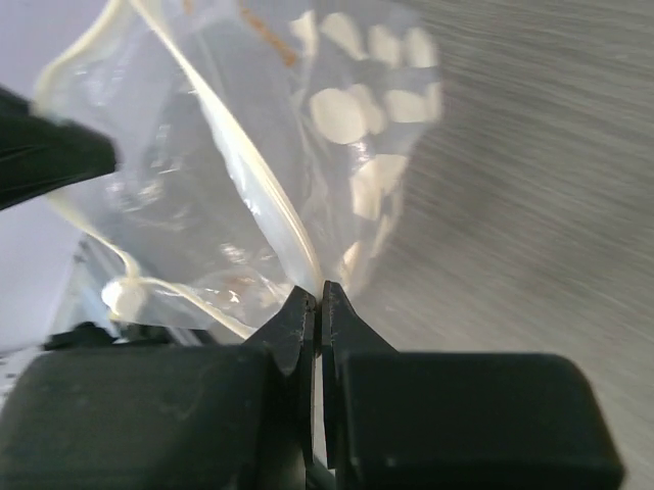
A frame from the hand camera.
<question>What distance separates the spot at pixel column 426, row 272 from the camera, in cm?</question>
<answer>Its depth is about 35.5 centimeters.</answer>
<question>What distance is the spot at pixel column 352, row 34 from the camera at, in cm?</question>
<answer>It's about 41.2 centimeters away.</answer>
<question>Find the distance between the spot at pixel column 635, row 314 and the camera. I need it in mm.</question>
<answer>About 271 millimeters from the camera.</answer>
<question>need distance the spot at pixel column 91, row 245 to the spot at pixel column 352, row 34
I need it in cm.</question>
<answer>My estimate is 56.2 centimeters.</answer>
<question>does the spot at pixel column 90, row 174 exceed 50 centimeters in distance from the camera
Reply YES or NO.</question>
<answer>NO</answer>
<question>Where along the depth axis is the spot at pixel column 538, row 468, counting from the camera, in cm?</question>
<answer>Roughly 3.0 centimeters.</answer>
